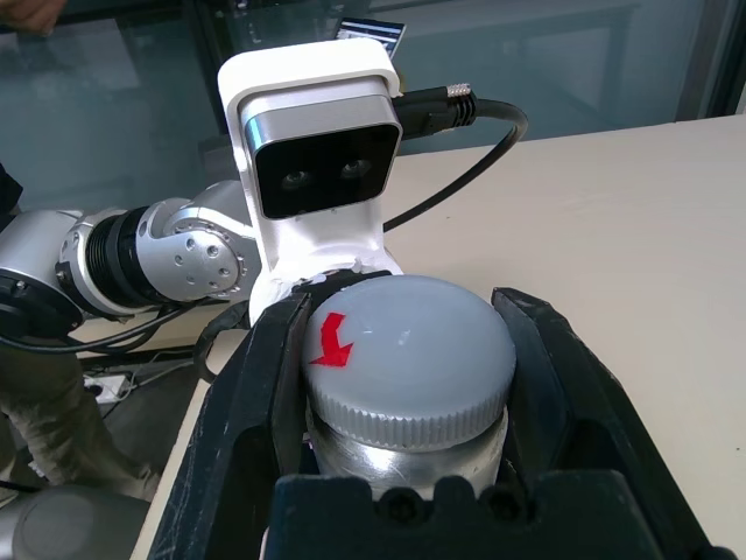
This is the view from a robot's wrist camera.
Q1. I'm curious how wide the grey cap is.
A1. 2.0 inches

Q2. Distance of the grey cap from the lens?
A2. 4.2 inches

